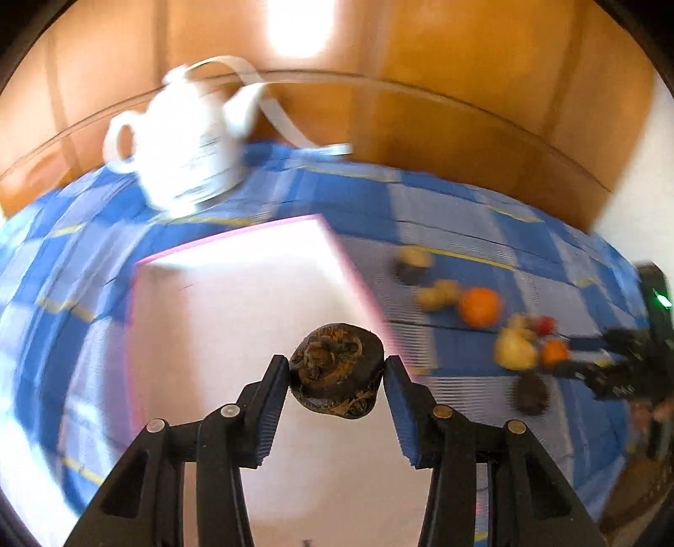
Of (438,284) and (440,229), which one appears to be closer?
(438,284)

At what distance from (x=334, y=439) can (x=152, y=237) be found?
299 mm

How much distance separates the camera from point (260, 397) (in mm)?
82

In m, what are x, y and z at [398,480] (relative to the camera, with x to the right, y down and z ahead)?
(0.044, 0.130, 0.141)

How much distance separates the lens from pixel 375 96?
1.109 feet

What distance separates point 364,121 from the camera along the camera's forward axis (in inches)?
14.86

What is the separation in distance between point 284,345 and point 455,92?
47.3 centimetres

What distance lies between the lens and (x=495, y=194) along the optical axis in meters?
0.431

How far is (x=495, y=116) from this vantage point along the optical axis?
0.328m

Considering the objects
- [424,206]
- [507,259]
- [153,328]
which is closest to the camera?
[153,328]

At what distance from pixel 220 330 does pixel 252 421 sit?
0.471ft

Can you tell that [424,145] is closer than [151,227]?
No

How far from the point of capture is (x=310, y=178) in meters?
0.356

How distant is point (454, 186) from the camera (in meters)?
0.409

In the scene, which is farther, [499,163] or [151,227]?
[499,163]

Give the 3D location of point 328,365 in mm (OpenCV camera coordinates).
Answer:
(-2, 29, 104)

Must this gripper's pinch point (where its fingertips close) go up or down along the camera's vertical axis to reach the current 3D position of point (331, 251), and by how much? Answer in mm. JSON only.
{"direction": "up", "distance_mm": 72}

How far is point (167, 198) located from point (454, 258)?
36.9 cm

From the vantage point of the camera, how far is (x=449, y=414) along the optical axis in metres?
0.072

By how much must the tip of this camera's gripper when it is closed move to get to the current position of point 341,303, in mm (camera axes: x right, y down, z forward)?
(6, -26, 95)

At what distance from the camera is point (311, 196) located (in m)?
0.325

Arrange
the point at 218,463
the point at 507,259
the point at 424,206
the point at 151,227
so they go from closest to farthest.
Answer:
the point at 218,463 → the point at 151,227 → the point at 507,259 → the point at 424,206

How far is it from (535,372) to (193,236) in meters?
0.410

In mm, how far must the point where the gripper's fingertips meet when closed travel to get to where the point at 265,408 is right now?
57

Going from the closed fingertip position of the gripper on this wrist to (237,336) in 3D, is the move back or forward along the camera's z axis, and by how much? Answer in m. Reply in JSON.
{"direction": "forward", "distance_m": 0.066}

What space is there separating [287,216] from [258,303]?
0.127 metres

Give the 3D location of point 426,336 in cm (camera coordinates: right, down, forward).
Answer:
(8.2, 3.8, 22.2)
